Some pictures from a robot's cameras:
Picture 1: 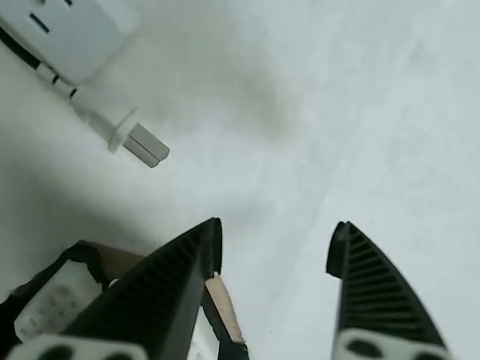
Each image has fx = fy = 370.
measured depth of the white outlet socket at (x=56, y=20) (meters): 0.113
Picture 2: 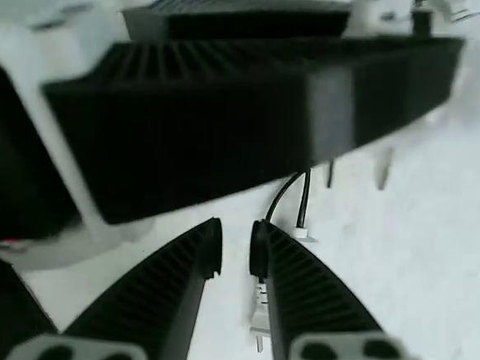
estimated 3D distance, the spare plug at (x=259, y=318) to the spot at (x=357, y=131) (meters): 0.228
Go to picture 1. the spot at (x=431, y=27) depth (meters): 0.127
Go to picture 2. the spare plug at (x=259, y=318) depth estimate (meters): 0.268
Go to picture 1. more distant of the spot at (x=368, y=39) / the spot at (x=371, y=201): spot at (x=371, y=201)
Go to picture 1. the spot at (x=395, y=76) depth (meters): 0.136
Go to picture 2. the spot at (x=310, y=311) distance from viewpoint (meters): 0.090
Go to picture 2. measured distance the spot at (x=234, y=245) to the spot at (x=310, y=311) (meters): 0.189
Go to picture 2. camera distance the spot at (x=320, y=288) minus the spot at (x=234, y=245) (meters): -0.178
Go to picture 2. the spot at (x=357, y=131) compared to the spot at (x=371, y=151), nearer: spot at (x=357, y=131)
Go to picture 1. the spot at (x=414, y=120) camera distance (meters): 0.143
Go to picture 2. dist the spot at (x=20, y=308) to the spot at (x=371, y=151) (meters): 0.274
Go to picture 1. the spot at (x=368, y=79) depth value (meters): 0.137
